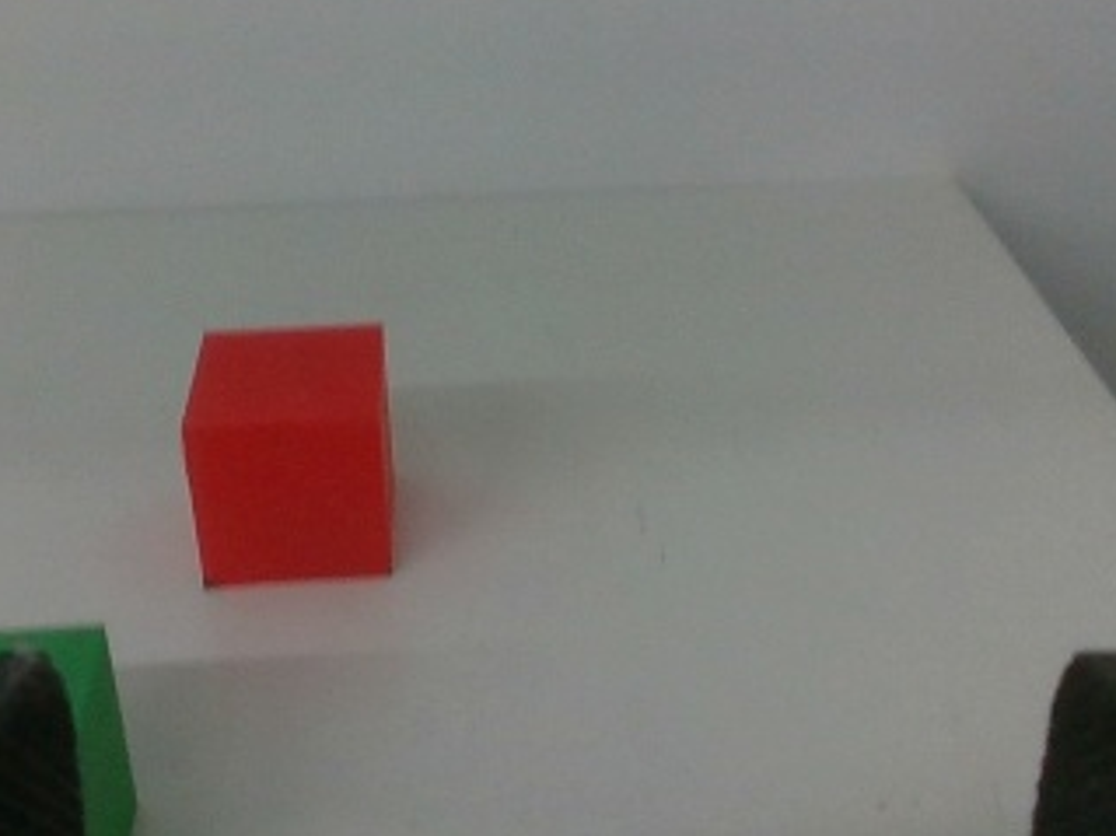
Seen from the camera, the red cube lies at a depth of 39.2 centimeters.
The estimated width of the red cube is 5.1 centimeters.
